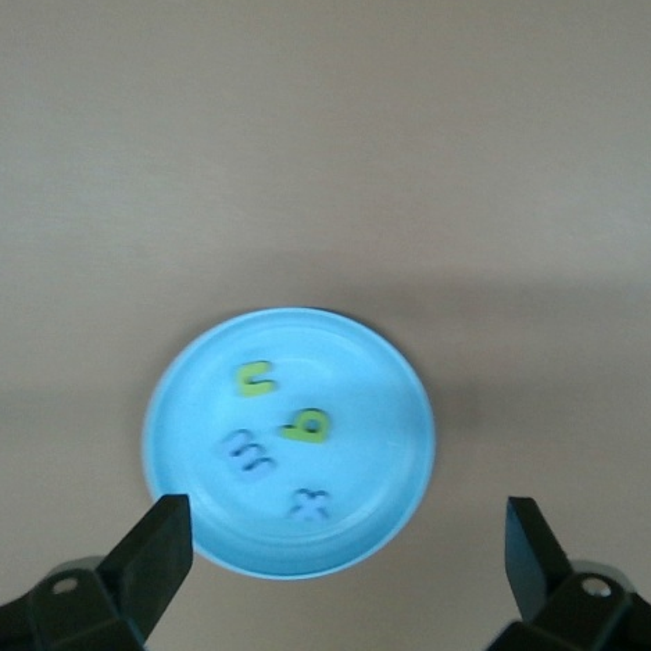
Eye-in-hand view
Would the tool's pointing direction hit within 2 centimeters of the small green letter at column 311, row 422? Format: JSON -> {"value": false}
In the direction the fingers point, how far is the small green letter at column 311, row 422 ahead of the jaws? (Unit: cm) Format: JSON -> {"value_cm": 23.2}
